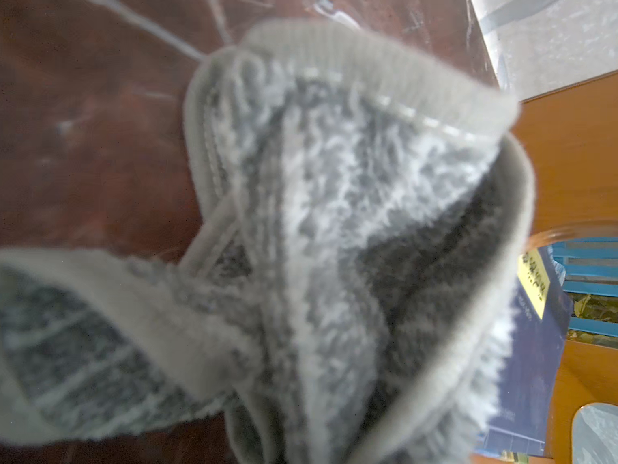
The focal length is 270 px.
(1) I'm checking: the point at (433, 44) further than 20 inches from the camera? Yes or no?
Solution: No.
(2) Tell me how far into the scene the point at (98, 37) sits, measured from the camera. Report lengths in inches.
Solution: Looking through the camera, the point at (98, 37) is about 3.0 inches away.
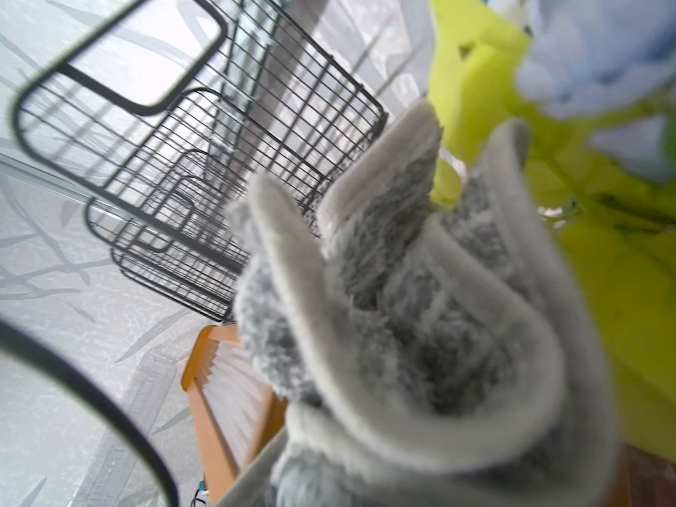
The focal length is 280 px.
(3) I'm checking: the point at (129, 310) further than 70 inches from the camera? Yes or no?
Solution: No.
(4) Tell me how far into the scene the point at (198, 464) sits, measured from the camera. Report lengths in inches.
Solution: Looking through the camera, the point at (198, 464) is about 30.4 inches away.
